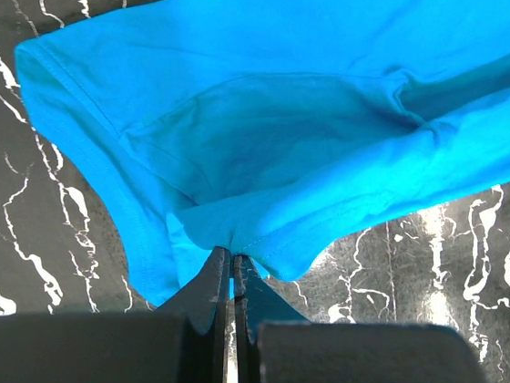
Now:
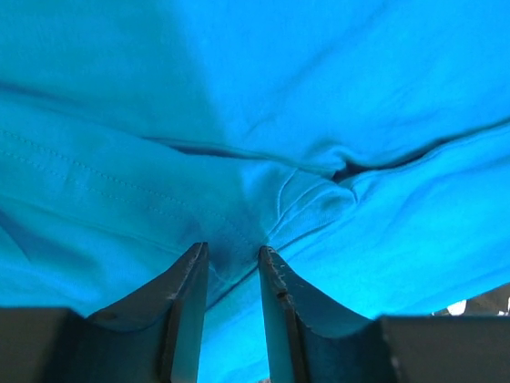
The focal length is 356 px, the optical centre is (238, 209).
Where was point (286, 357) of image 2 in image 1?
on the gripper
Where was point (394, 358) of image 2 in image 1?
on the gripper
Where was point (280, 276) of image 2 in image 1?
on the gripper
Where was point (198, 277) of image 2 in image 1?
on the gripper
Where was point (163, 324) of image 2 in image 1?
on the gripper
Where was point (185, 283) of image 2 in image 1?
on the gripper
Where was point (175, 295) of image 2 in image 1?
on the gripper
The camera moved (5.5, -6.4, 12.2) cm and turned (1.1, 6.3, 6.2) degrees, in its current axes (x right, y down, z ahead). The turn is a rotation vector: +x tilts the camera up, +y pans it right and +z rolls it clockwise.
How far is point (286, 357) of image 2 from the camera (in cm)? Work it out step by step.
In image 1: it moves with the camera, so can't triangulate
Estimated depth ≈ 6.8 cm
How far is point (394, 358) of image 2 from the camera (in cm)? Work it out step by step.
In image 1: it moves with the camera, so can't triangulate
Estimated depth ≈ 3.1 cm
